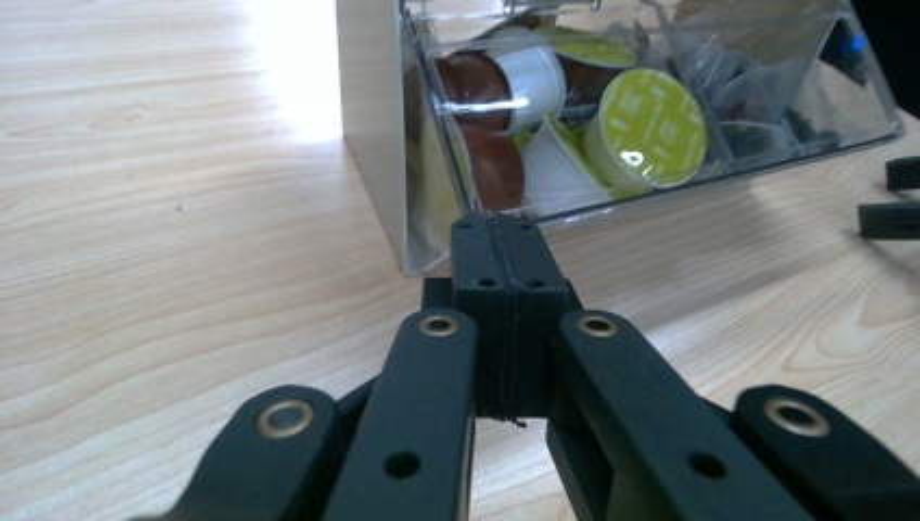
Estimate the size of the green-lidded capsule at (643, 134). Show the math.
Physical span: about 5.2 cm
Endpoints: (629, 72), (656, 188)
Span in the image = sqrt((656 - 629)^2 + (188 - 72)^2) = 119 px
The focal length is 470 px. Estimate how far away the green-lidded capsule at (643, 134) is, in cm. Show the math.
Depth = focal length * physical span / span in the image = 470 * 5.2 / 119 = 20.5 cm
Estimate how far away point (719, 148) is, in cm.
20.6
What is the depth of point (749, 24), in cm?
27.5
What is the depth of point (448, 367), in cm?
6.6
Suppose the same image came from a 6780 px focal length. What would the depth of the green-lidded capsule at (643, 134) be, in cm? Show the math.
Depth = focal length * physical span / span in the image = 6780 * 5.2 / 119 = 296.3 cm
